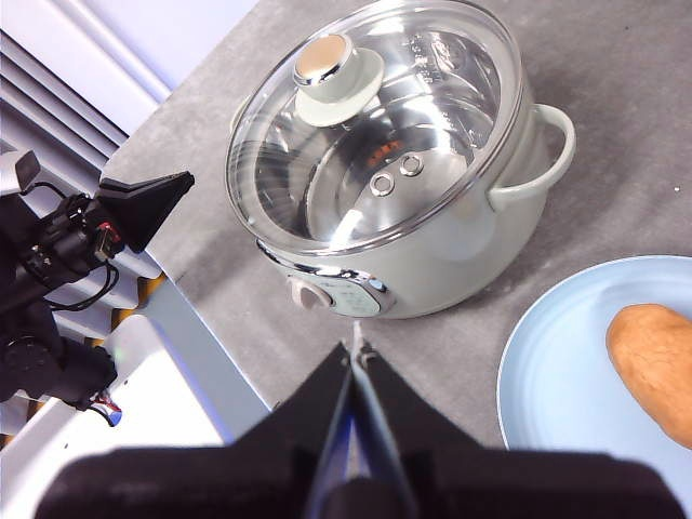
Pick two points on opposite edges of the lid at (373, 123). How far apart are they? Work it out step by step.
Real span: about 23.6 cm
Edges: (243, 222), (503, 27)
Span in the image = sqrt((503 - 243)^2 + (222 - 27)^2) = 325 px
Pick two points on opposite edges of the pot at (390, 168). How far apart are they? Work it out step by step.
Real span: about 21.8 cm
Edges: (265, 253), (523, 73)
Span in the image = sqrt((523 - 265)^2 + (253 - 73)^2) = 315 px
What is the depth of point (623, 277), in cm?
34.9
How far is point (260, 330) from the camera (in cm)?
49.1
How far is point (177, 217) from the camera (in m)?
0.628
